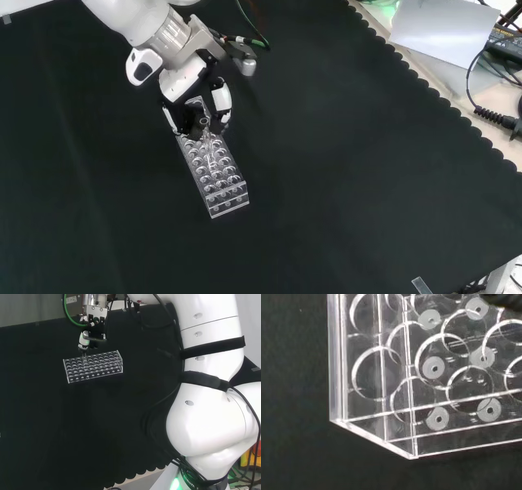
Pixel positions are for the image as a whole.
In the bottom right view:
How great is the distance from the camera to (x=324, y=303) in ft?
1.018

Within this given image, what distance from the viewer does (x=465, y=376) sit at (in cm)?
26.2

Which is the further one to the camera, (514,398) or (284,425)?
(284,425)

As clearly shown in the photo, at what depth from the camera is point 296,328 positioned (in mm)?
313

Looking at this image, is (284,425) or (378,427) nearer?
(378,427)

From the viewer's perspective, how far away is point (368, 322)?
234 millimetres

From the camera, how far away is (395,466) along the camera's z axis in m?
0.271

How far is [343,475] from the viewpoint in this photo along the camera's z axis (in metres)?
0.280

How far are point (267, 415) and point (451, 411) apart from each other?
9.8 centimetres

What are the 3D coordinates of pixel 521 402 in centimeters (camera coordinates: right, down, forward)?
(5.6, 0.5, 25.2)

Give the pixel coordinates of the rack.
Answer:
(432, 433)

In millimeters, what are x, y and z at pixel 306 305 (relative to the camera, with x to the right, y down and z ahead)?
(-44, -45, 314)

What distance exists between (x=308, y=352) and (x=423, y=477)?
9.0 centimetres

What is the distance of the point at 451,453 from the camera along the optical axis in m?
0.262

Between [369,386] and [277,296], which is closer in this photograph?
[369,386]

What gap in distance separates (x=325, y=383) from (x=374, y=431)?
81 millimetres

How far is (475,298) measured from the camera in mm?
268

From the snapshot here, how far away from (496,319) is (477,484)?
7.3cm
